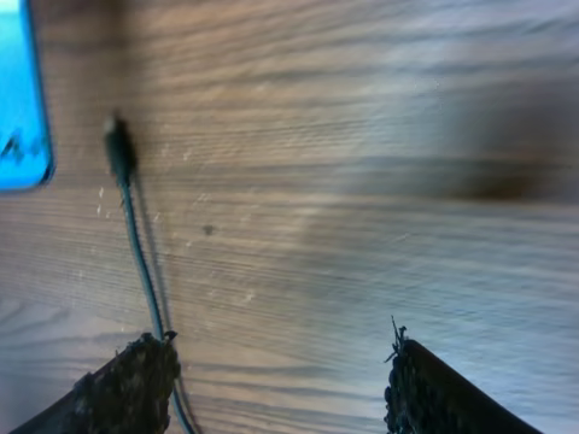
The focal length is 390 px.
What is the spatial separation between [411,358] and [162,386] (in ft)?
0.180

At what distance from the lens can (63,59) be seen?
7.53 inches

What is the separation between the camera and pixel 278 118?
150mm

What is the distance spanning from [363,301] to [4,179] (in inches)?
5.29

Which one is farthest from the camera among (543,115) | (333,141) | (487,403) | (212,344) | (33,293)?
(33,293)

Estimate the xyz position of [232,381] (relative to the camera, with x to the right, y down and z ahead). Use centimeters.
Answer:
(-3.0, 8.6, 20.4)

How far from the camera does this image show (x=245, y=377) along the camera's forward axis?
19.9cm

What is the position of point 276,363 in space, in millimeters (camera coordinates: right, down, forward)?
(-6, 70, 186)

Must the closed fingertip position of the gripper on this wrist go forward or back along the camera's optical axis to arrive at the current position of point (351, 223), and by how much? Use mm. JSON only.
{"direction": "forward", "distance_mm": 54}

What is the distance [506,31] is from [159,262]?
0.575 feet

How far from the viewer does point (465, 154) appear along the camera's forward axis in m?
0.125

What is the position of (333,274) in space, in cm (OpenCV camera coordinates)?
(1.8, 2.3, 15.9)

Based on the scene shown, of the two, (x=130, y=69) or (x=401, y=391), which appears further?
(x=130, y=69)

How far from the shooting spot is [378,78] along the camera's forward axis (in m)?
0.130

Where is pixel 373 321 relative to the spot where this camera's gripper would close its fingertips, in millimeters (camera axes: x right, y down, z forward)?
(35, 7, 62)

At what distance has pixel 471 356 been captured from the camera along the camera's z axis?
144mm

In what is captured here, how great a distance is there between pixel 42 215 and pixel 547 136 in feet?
0.846

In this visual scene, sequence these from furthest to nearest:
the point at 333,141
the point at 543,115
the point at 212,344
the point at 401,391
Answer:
the point at 212,344 > the point at 333,141 > the point at 543,115 > the point at 401,391

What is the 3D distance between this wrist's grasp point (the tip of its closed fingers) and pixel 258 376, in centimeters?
11.0

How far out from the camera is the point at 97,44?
17.9 centimetres

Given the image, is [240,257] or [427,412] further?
[240,257]

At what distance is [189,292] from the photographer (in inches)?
7.81

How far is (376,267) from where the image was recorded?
150 millimetres

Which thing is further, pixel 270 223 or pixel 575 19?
pixel 270 223

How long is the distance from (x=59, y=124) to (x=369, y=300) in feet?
0.597

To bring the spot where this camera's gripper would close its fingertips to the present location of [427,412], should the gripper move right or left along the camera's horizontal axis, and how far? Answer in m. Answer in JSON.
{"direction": "right", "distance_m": 0.028}

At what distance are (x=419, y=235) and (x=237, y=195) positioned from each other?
7.6 cm
